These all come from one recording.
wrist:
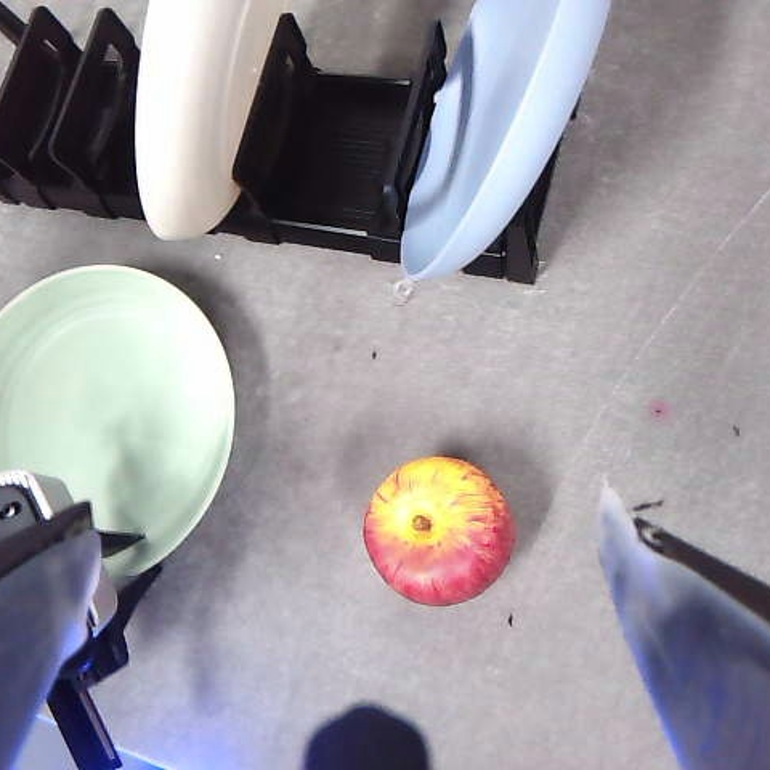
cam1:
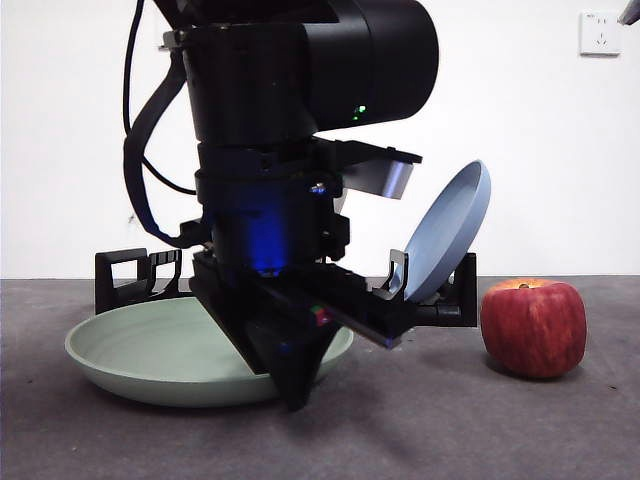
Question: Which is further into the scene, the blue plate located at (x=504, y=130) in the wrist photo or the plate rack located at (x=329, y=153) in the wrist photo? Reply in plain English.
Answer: Looks like the plate rack.

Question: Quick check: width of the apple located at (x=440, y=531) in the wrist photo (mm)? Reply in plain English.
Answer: 69 millimetres wide.

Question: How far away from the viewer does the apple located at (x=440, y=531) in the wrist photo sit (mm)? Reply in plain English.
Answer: The camera is 333 millimetres from the apple located at (x=440, y=531) in the wrist photo.

